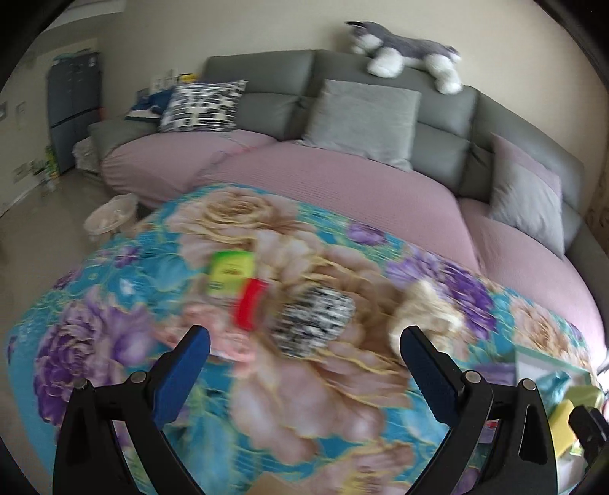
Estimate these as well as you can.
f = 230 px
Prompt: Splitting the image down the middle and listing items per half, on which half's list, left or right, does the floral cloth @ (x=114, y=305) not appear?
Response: right

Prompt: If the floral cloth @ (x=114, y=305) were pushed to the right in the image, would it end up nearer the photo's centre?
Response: yes

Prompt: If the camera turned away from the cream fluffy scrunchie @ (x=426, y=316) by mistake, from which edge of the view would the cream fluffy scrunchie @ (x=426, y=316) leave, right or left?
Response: right

